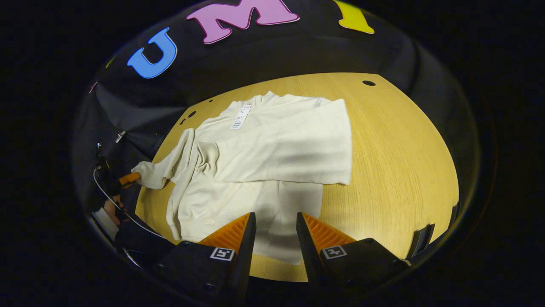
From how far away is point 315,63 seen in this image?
0.437 m

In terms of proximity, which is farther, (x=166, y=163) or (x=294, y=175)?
(x=166, y=163)

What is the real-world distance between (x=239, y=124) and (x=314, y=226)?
1.207 feet

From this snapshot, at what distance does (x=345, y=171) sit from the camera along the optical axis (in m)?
0.205

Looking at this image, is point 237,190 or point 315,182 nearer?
point 315,182

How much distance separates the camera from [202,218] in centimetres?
22.6

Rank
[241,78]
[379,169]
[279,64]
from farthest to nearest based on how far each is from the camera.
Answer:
[241,78] → [279,64] → [379,169]

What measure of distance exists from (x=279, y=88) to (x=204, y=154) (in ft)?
1.288

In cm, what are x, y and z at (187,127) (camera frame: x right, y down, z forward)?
(-39.9, -15.5, 53.0)

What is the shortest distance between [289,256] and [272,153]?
0.210 metres

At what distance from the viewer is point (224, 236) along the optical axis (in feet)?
0.300

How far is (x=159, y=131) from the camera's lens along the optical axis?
659 mm

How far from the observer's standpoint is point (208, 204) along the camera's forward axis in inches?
9.54

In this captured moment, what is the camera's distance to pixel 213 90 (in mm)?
590

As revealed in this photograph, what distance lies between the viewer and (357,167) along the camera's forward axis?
21.4 cm

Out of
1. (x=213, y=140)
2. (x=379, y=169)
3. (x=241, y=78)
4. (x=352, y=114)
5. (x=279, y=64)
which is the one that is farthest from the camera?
(x=241, y=78)

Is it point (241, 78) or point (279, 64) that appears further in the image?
point (241, 78)

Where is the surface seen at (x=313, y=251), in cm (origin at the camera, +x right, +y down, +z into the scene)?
(2.9, 7.6, 7.2)

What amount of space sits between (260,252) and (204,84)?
768 millimetres

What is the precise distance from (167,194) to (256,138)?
1.144 ft

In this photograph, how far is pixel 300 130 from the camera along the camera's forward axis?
0.281 meters

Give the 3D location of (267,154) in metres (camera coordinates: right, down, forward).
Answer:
(-0.012, -0.005, 0.272)

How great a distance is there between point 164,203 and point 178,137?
34.5 centimetres
